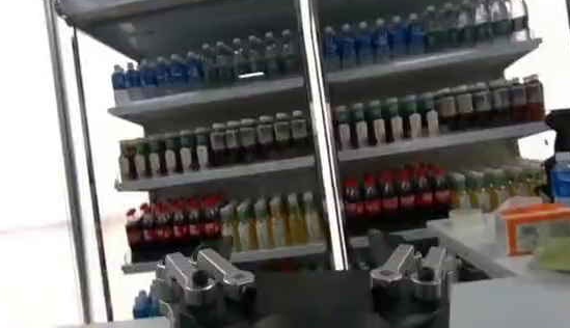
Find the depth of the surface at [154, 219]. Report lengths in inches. 59.5 inches, roughly.
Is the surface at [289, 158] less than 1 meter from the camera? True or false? False
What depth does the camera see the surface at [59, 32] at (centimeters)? About 223.3 centimeters from the camera.
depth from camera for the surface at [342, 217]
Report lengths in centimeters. 129.8 centimeters.
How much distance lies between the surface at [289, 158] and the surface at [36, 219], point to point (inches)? Close to 73.5 inches.
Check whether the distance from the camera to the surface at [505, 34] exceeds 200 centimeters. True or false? False
